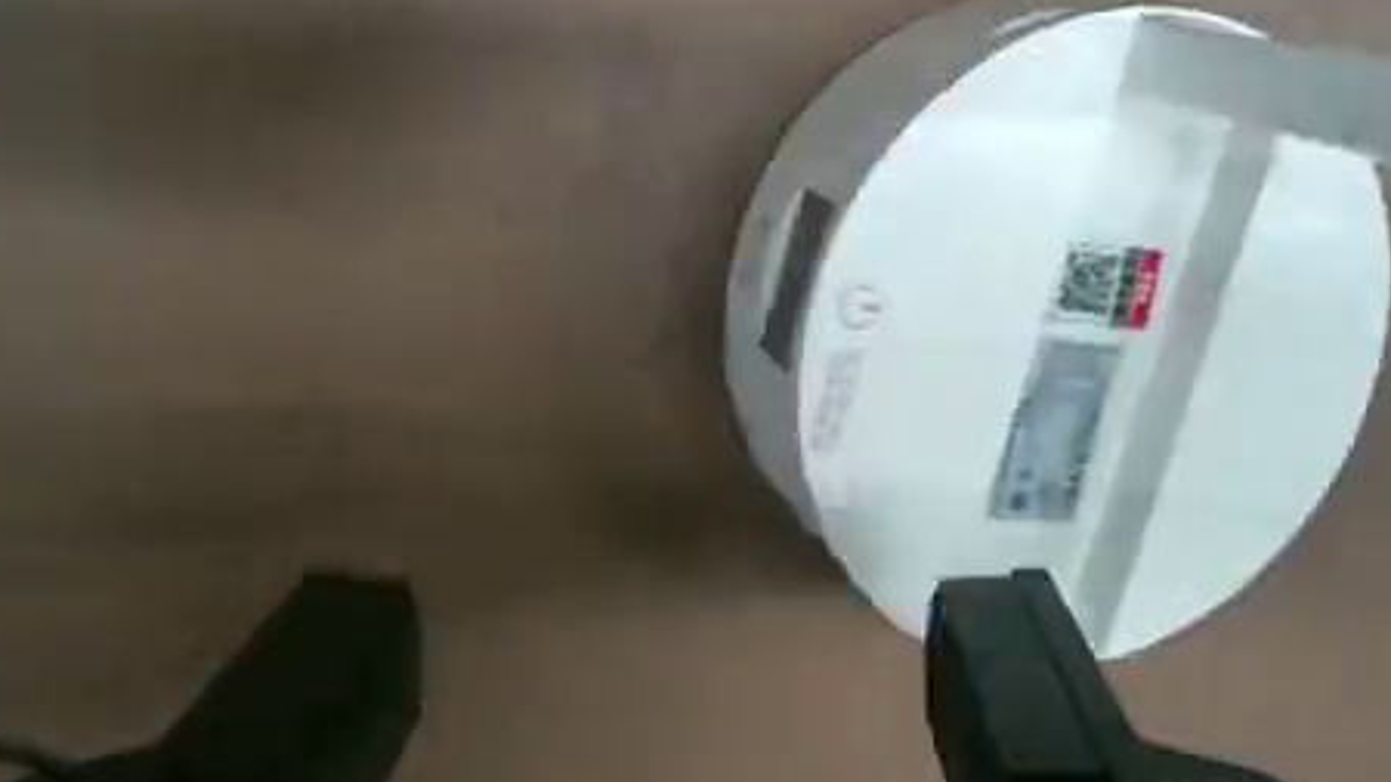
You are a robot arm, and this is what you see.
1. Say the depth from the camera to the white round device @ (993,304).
about 19.1 cm
